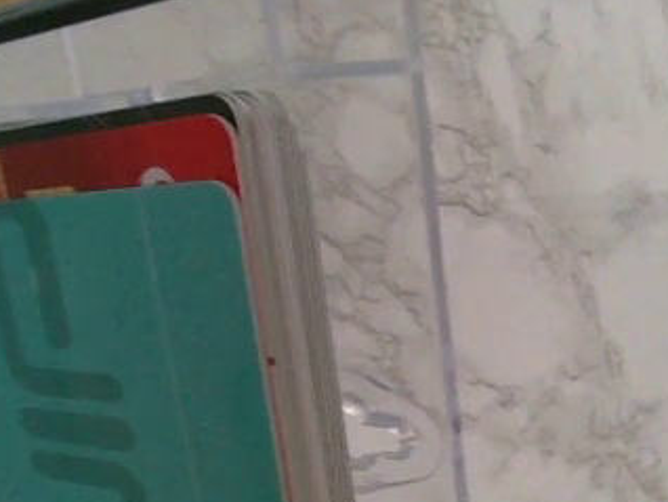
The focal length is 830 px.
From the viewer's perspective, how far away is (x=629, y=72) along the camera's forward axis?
0.371m

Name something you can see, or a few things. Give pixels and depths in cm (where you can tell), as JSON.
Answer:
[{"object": "credit cards", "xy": [116, 442], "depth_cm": 8.7}, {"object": "clear card holder", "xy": [345, 72]}]

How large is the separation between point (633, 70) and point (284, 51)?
0.215 metres

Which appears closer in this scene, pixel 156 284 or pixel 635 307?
pixel 156 284

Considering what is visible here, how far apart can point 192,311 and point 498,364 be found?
0.771ft

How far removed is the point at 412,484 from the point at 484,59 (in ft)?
0.474

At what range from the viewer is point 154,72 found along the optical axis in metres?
0.190

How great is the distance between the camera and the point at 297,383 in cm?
7.8

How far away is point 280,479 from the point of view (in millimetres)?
78

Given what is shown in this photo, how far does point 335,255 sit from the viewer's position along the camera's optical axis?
235 millimetres

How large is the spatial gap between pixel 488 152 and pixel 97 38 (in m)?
0.154

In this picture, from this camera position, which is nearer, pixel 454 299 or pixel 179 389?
pixel 179 389

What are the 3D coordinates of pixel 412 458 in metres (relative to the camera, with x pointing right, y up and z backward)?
(0.025, -0.067, -0.263)

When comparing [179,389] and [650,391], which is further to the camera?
[650,391]

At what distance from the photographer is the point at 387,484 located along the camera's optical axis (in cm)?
25.3

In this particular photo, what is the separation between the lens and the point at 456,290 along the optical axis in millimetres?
279

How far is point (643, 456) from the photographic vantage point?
398 mm

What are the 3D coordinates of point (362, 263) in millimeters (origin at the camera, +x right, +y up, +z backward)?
(8, -4, -243)
